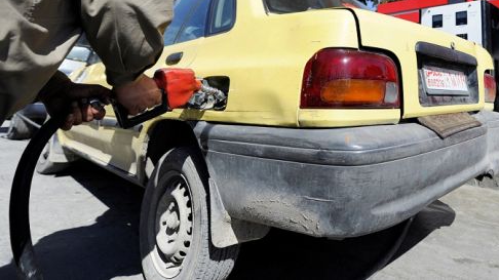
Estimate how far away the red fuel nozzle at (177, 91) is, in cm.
139.0
